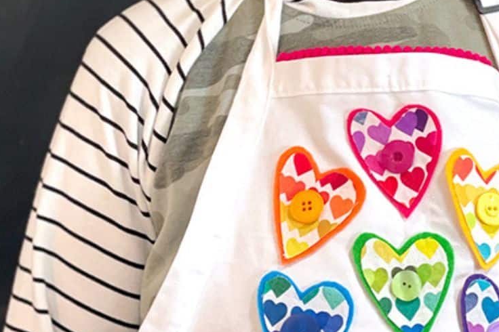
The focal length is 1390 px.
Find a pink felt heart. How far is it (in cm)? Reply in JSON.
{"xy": [397, 151], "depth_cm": 109.8}
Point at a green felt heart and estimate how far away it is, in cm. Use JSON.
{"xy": [409, 262], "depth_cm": 108.7}
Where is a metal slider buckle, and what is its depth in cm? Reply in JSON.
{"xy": [494, 7], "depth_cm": 112.6}
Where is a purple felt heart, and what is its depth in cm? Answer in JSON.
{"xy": [498, 322], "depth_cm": 108.1}
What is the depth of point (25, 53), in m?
1.39
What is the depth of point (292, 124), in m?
1.12
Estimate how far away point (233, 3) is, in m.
1.17
